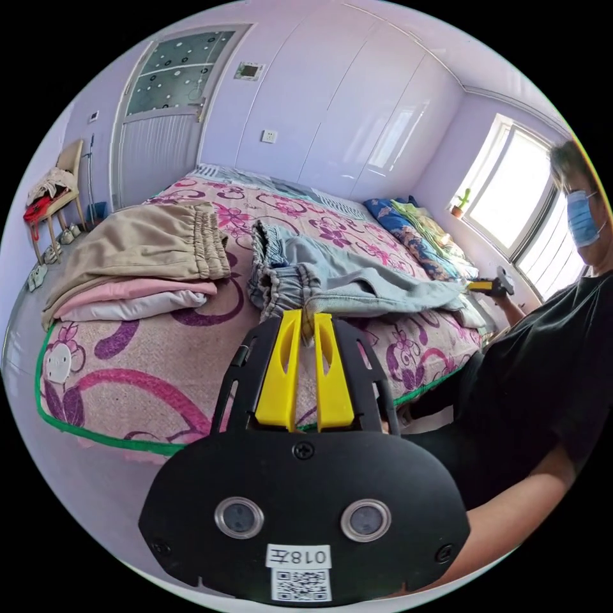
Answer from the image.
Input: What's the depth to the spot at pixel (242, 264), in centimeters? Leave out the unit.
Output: 35.8
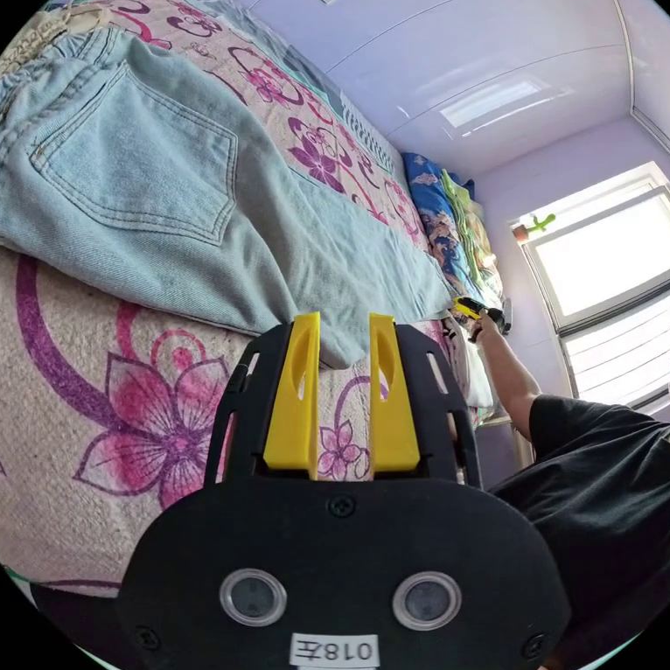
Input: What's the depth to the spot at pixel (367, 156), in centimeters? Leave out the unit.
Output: 77.2
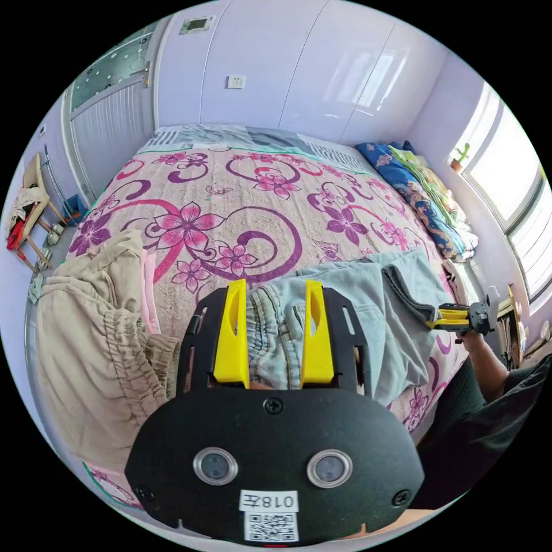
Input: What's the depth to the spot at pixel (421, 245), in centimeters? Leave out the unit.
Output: 52.3
